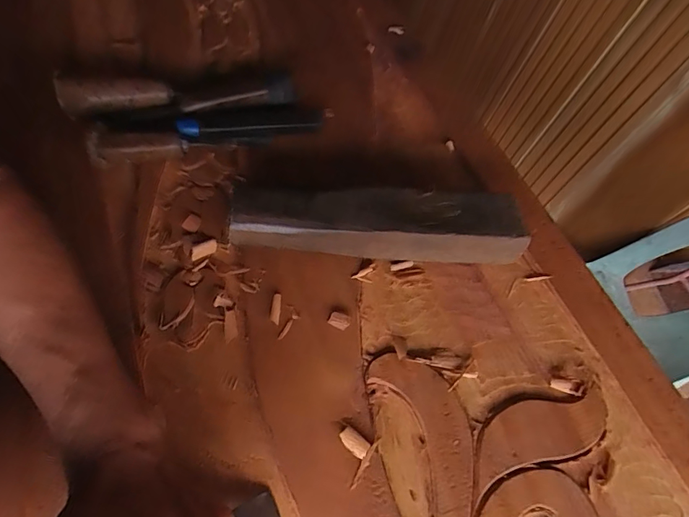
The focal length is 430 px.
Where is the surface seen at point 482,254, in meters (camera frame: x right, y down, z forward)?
(0.126, -0.004, 0.396)

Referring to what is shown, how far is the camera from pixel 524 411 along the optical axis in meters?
0.35

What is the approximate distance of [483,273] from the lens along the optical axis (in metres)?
0.41

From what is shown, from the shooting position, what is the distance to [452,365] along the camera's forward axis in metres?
0.36

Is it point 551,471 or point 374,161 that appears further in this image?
point 374,161

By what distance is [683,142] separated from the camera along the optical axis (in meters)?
0.81

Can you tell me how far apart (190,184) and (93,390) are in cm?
22.1

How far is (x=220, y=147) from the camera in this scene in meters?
0.45

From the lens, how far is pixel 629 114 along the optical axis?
90.2 centimetres

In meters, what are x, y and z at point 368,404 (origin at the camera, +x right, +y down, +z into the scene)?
(0.019, 0.116, 0.344)

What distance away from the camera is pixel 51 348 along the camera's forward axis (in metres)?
0.28

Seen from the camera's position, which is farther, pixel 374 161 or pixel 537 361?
pixel 374 161

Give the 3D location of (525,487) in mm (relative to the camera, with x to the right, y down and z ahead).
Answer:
(134, 169, 320)

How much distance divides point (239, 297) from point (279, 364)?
0.236 ft

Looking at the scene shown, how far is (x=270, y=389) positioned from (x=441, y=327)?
0.509ft

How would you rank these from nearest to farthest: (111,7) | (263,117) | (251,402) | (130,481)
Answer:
1. (130,481)
2. (251,402)
3. (263,117)
4. (111,7)

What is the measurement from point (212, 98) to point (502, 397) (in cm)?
41.0

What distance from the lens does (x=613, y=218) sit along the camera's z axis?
3.183 ft

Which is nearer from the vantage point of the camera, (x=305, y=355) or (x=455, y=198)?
(x=305, y=355)

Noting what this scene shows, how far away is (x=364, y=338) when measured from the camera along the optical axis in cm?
37.1

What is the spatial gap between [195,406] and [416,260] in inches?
8.89

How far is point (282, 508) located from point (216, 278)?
0.19m

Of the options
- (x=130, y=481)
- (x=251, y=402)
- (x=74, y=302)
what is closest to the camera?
(x=130, y=481)
